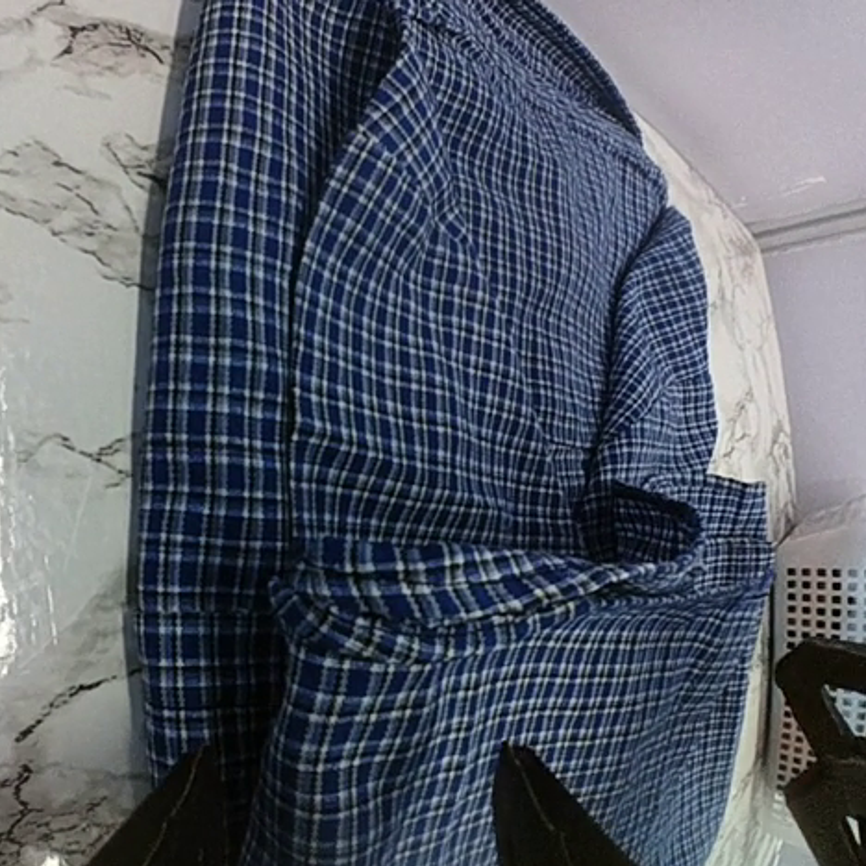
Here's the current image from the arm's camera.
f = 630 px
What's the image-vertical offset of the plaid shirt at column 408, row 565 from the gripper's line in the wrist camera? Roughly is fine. Up: 3 cm.
